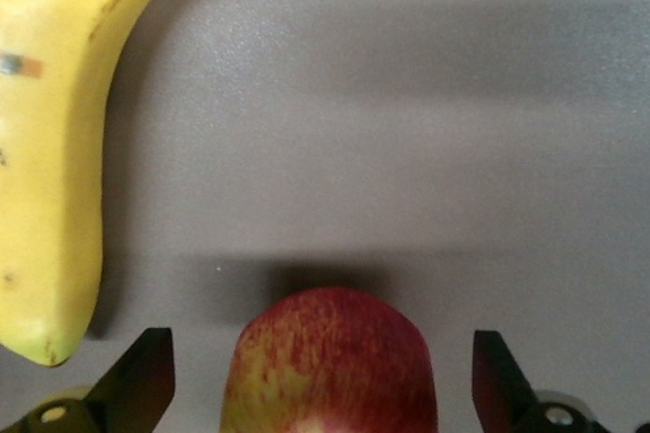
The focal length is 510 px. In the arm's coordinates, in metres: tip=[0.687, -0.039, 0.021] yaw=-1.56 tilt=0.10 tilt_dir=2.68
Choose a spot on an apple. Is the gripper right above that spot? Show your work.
Apple: pixel (331, 383)
Going straight down, the gripper lands at: (322, 357)
Offset right in the image ≈ 0.007 m
Offset up in the image ≈ 0.013 m (as if seen from straight overhead; perspective puts the point's pixel below the landing spot)
Image right, in the arm's axes = (cos(yaw), sin(yaw)) = (cos(-1.56), sin(-1.56)) = (0.011, -1.000)
Image up, in the arm's axes = (-sin(yaw), cos(yaw)) = (1.000, 0.011)
Move = offset right × image right + offset up × image up = 0.007 × (0.011, -1.000) + 0.013 × (1.000, 0.011) = (0.013, -0.007) m
New position = tip + move = (0.687, -0.039) + (0.013, -0.007) = (0.700, -0.046) m
Distance to move = √(0.013² + (-0.007)²) = 0.015 m
Lined up (within 0.02 m)? 0.015 < 0.02, so yes
